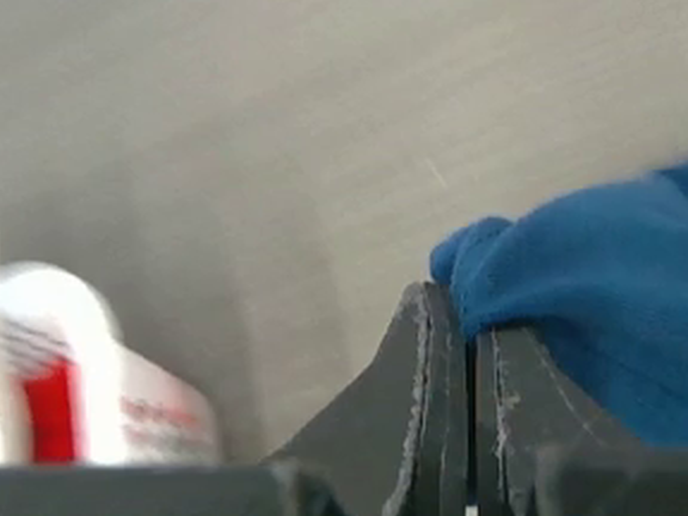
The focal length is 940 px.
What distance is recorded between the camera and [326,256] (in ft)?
1.363

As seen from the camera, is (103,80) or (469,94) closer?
(469,94)

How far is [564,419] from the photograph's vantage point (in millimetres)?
90

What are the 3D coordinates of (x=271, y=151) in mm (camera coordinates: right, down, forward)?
(-33, -49, 440)

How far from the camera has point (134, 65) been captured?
495 millimetres

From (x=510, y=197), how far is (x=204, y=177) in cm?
15.8

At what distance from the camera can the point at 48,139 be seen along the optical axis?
51.9 cm

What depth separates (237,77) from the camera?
45.8 cm

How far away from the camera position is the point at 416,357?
11.0cm

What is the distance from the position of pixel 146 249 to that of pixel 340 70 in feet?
0.425

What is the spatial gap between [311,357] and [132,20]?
21.1 centimetres

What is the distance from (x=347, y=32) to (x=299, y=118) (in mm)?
45

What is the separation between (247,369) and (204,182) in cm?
9.3

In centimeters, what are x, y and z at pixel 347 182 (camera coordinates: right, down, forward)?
(0.2, -3.3, 41.6)

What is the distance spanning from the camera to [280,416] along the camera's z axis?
415 millimetres

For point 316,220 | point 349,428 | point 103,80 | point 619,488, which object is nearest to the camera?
point 619,488

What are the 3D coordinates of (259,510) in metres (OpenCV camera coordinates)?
(-0.003, 0.009, 0.035)

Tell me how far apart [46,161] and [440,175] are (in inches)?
9.10

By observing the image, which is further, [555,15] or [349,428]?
[555,15]

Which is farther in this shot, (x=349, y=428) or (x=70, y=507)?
(x=349, y=428)

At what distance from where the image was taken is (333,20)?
0.434m

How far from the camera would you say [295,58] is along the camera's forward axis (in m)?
0.442

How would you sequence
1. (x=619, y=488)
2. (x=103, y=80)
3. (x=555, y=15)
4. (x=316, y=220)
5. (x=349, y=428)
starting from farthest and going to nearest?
(x=103, y=80) > (x=316, y=220) > (x=555, y=15) > (x=349, y=428) > (x=619, y=488)
